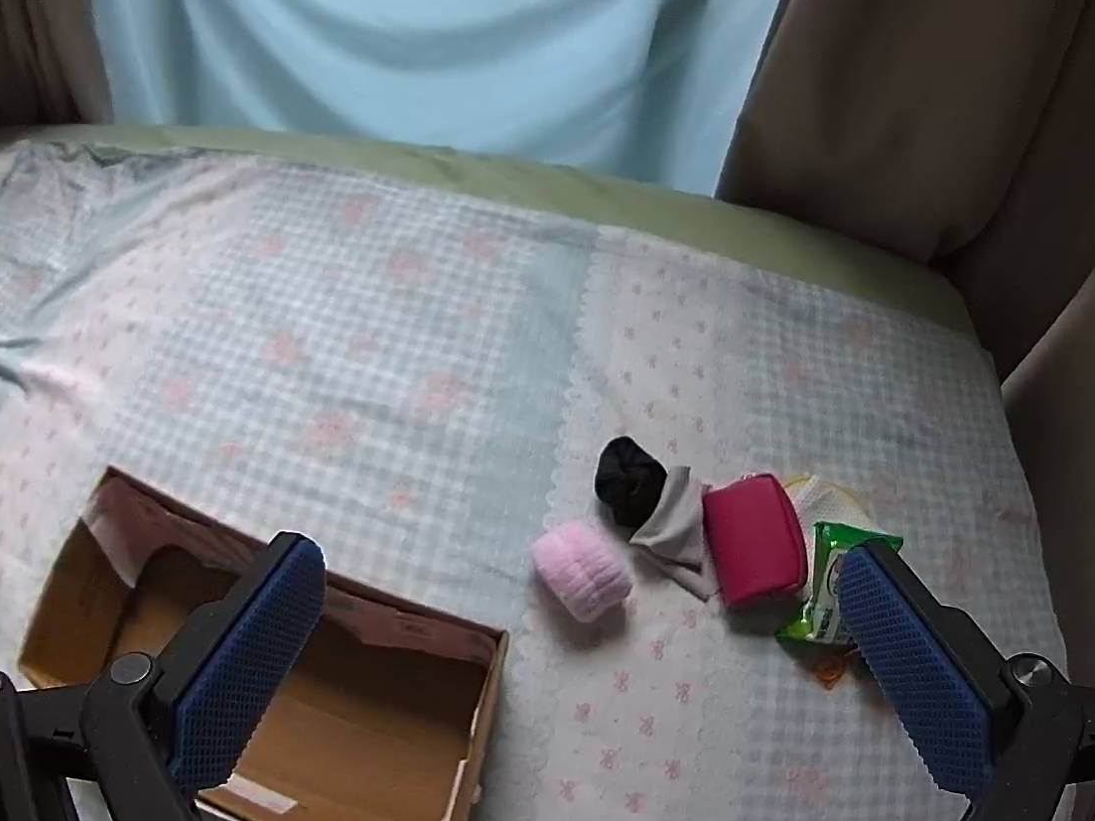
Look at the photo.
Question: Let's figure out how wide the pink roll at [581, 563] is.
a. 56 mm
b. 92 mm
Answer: a. 56 mm

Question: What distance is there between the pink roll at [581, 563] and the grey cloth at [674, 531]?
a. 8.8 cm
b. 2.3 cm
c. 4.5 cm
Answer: a. 8.8 cm

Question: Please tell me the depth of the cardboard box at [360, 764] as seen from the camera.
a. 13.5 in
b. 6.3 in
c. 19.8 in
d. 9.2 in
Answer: a. 13.5 in

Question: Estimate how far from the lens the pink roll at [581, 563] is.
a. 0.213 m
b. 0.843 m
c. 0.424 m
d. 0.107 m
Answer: c. 0.424 m

